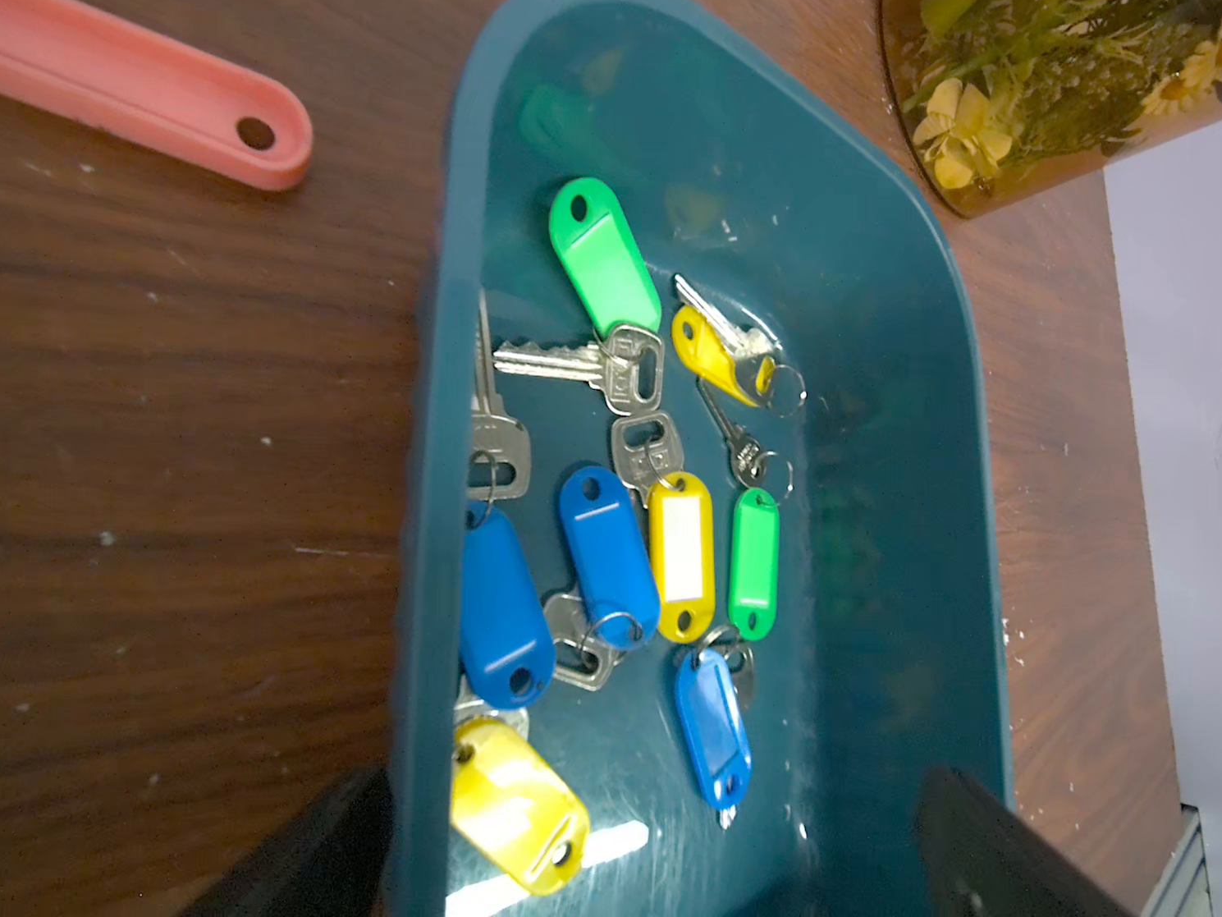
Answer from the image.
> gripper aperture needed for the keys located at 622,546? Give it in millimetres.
~21 mm.
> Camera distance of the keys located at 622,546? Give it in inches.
~6.2 in.
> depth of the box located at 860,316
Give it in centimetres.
~18.8 cm.
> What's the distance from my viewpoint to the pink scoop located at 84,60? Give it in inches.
~3.9 in.
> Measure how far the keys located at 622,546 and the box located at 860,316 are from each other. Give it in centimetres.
~11.0 cm.
